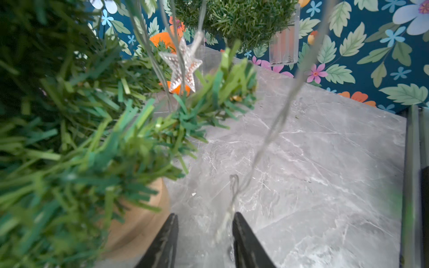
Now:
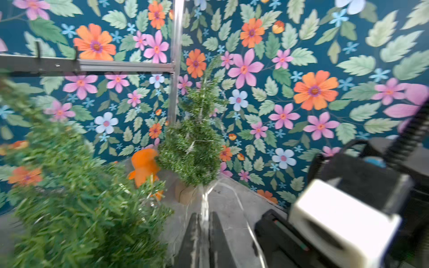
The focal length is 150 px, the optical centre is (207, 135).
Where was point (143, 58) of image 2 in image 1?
out of view
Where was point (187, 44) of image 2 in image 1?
out of view
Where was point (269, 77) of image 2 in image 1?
out of view
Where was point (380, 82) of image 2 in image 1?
out of view
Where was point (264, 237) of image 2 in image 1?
moved
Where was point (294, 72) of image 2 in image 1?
out of view
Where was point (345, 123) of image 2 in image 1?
out of view
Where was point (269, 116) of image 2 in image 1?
out of view
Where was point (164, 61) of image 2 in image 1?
out of view
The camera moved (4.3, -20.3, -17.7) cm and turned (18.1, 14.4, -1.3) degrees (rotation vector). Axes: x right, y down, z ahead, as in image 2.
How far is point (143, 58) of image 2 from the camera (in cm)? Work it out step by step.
In image 1: out of view, so can't triangulate
Depth by eye: about 63.3 cm
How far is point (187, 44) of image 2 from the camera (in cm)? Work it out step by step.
In image 1: out of view, so can't triangulate
Depth by eye: about 70.8 cm
